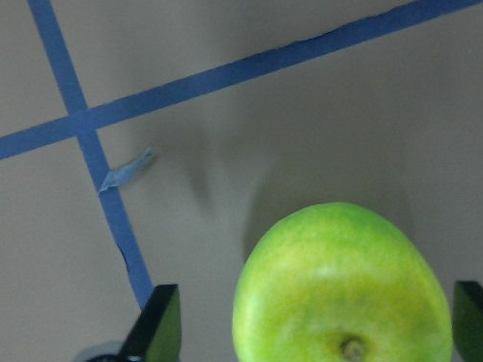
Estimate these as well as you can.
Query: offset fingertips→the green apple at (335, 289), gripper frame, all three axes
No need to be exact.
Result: right by 1cm / up by 1cm / back by 1cm
